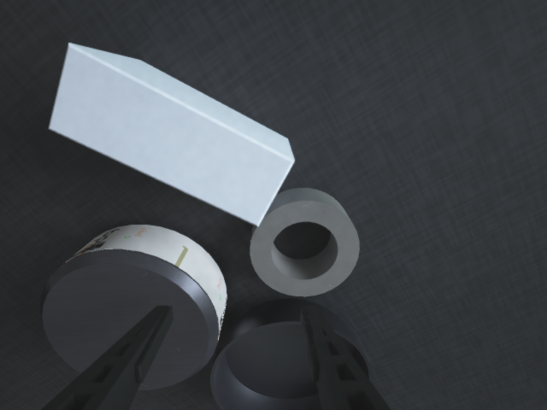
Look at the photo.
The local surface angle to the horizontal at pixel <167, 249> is 90 degrees.
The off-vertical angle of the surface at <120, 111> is 90 degrees.
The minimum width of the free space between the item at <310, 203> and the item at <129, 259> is 0.022 m.
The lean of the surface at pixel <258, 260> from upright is 90 degrees.
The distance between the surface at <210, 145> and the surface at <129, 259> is 0.068 m.
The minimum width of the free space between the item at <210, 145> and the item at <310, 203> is 0.008 m.
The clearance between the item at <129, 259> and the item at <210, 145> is 0.042 m.
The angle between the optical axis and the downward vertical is 21 degrees.
